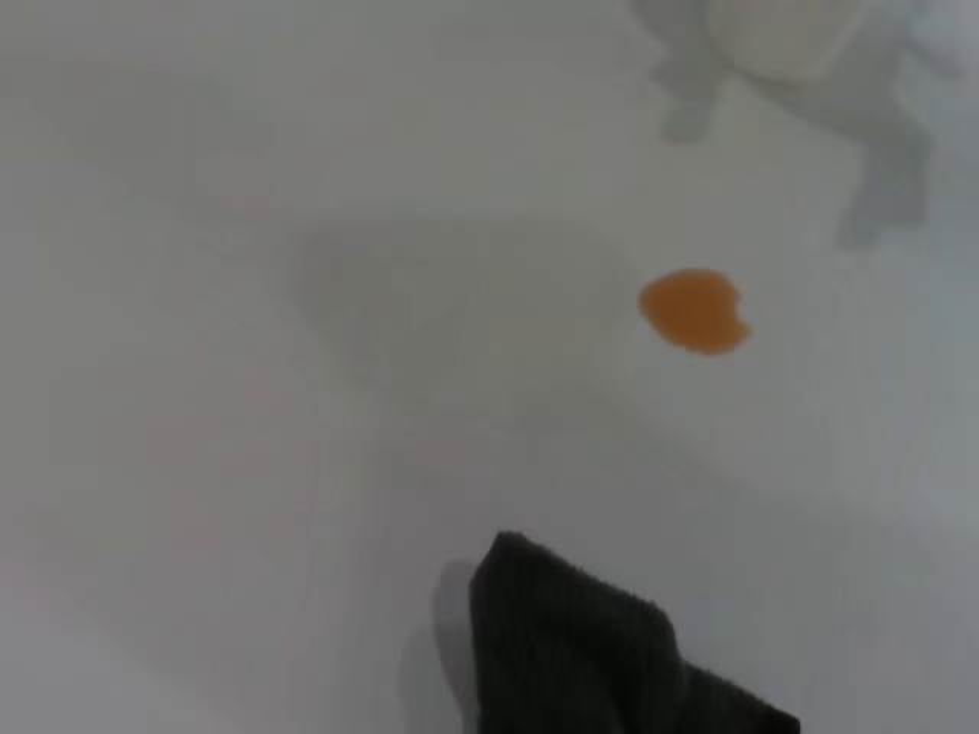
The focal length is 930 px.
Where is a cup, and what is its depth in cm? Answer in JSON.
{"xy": [780, 31], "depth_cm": 33.7}
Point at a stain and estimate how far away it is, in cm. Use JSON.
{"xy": [695, 309], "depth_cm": 28.9}
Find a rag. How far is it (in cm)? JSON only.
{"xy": [591, 650], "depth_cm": 19.5}
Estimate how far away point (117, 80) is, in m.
0.29
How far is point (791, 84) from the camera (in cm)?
36.0
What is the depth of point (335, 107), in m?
0.31
